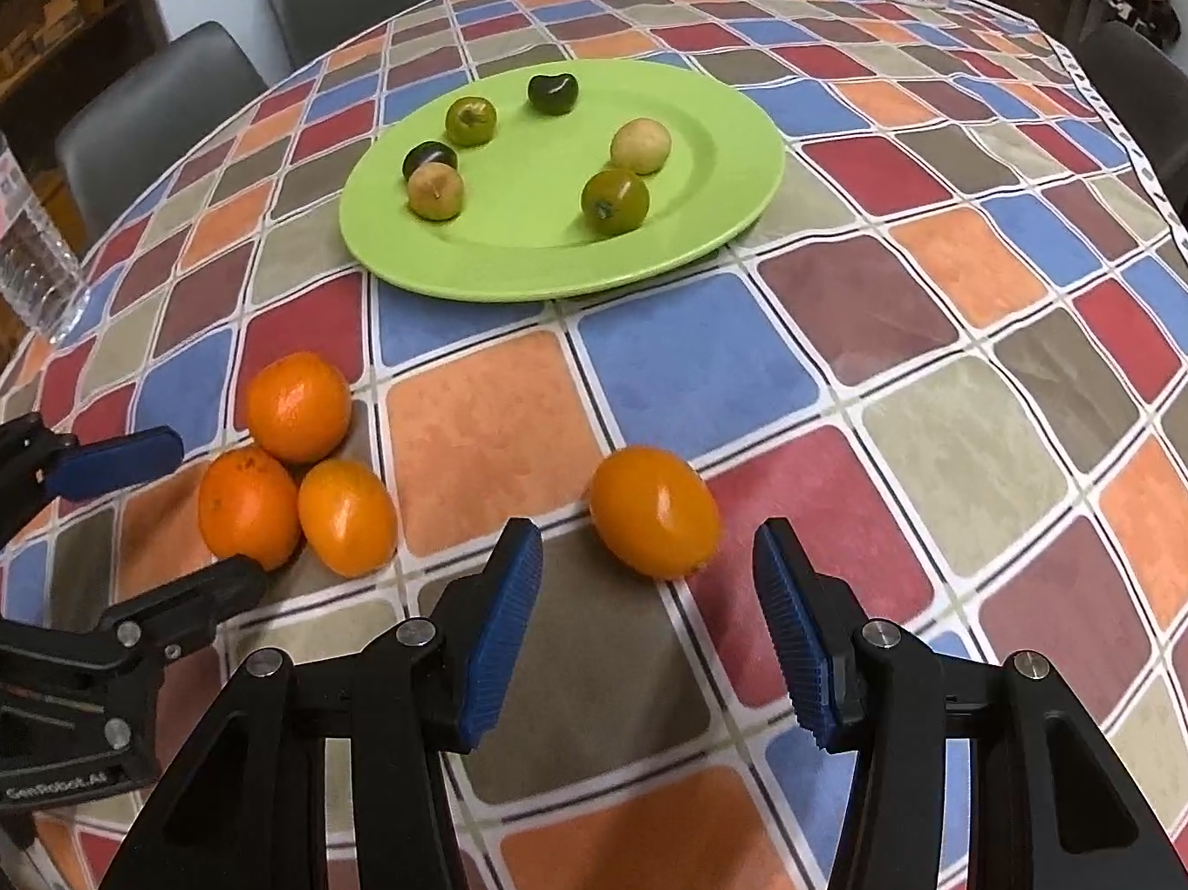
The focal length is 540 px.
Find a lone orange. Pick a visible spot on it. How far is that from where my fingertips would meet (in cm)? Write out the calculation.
Where the fingertips would meet: at (652, 533), depth ≈ 12.9 cm
Lone orange: at (655, 511), depth ≈ 12.8 cm
Ahead = object depth - fingertip depth = 12.8 - 12.9 = -0.1 cm
Right of the fingertips ≈ 0.1 cm
Down from the fingertips ≈ -0.6 cm
Total distance = √(ahead² + right² + down²) = √((-0.1)² + 0.1² + (-0.6)²) = 0.6 cm
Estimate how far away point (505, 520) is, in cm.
15.3
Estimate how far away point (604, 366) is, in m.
0.18
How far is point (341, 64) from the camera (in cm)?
42.4
